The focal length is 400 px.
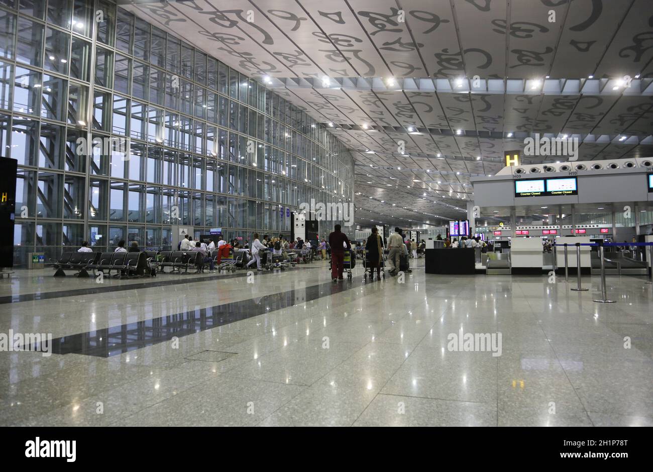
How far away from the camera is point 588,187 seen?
12.1m

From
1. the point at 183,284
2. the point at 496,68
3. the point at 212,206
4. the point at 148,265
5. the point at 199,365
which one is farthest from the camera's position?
the point at 212,206

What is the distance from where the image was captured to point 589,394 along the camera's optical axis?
258cm

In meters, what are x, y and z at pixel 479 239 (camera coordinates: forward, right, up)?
(22.92, 8.87, -0.19)

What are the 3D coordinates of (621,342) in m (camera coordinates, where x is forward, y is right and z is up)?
(3.97, 2.96, -1.07)

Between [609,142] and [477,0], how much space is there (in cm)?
1702

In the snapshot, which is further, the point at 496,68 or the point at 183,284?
the point at 496,68

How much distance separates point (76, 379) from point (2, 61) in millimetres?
17573

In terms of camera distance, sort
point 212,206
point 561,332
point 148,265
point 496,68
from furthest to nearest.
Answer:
1. point 212,206
2. point 496,68
3. point 148,265
4. point 561,332

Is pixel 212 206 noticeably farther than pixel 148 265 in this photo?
Yes

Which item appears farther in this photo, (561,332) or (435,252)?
(435,252)

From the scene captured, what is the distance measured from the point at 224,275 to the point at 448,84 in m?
13.8

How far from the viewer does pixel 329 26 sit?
1463 centimetres

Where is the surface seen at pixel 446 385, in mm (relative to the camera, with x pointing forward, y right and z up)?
(2811, 855, -1062)

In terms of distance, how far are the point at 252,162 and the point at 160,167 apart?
707 cm

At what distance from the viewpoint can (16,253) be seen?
15.3 m

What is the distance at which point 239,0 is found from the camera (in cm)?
1391

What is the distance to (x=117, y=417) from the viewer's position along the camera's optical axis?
2.31 metres

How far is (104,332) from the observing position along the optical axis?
471 cm

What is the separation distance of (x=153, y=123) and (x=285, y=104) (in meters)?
12.1

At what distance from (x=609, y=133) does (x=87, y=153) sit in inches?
1052

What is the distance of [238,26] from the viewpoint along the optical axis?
1612 centimetres

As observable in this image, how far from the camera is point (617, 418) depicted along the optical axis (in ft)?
7.29
